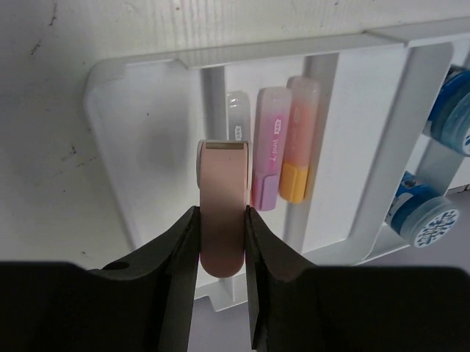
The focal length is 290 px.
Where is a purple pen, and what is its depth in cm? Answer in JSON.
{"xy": [275, 99], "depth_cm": 22.1}
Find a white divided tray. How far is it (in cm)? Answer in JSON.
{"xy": [152, 105], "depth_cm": 19.8}
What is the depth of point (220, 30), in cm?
18.8
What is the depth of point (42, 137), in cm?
18.8
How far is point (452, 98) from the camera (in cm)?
23.4
